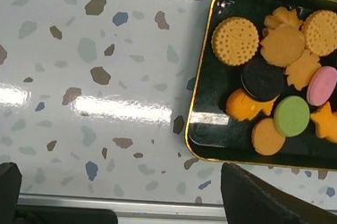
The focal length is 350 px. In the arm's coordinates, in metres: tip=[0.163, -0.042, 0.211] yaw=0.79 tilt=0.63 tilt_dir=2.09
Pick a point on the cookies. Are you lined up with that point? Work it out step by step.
Cookies: at (293, 82)
Going straight down, the gripper lands at: (87, 89)
Gap right in the picture ~ 0.215 m
Gap up in the picture ~ 0.005 m
Picture right, in the arm's axes = (cos(yaw), sin(yaw)) = (cos(0.79), sin(0.79)) = (0.704, 0.710)
Picture up, in the arm's axes = (-sin(yaw), cos(yaw)) = (-0.710, 0.704)
Move = gap right * picture right + gap up * picture up = 0.215 * (0.704, 0.710) + 0.005 * (-0.710, 0.704) = (0.148, 0.156) m
Target = tip + move = (0.163, -0.042) + (0.148, 0.156) = (0.311, 0.114) m
Distance to move = sqrt(0.148**2 + 0.156**2) = 0.215 m
Lined up (within 0.02 m)? 0.215 >= 0.02, so no
